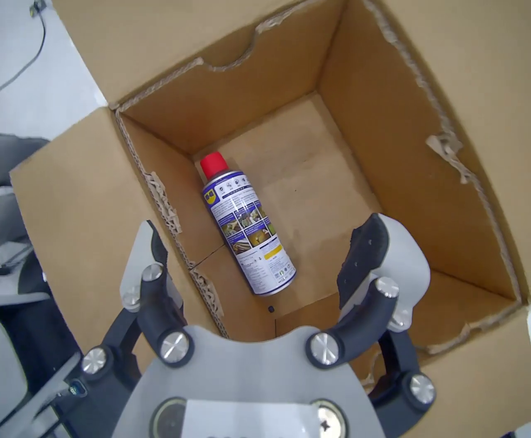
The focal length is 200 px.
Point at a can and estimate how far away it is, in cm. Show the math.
Pixel: (244, 224)
Edges: (207, 154), (279, 291)
Apparent size = sqrt((279 - 207)^2 + (291 - 154)^2) = 155 px
Physical size: about 19.3 cm
Distance = focal length * physical size / apparent size = 200 * 19.3 / 155 = 24.9 cm
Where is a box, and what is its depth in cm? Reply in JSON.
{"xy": [394, 124], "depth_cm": 18.3}
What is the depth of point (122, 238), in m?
0.152
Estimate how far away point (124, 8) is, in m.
0.139
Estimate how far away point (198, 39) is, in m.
0.147
